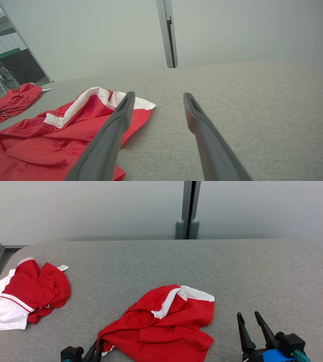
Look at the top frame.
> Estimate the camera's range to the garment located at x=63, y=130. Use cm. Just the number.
19.7
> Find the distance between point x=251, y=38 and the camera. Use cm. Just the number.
55.3
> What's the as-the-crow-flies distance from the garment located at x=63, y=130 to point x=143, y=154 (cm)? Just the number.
13.9
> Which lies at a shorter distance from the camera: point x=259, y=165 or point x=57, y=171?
point x=259, y=165
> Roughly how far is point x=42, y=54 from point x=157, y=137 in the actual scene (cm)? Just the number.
111.5
